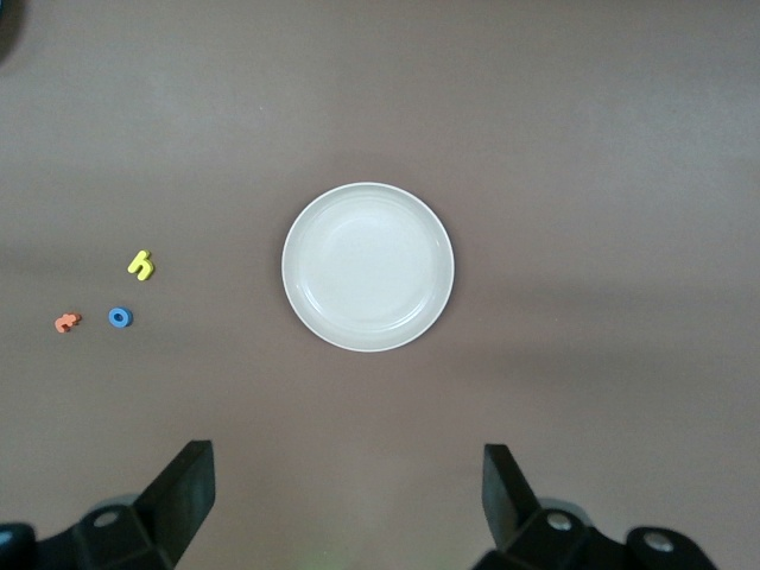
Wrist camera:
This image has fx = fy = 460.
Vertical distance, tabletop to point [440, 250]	0.6 inches
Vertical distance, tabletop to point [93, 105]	0.0 inches
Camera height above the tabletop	21.4 inches
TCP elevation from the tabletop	15.6 inches
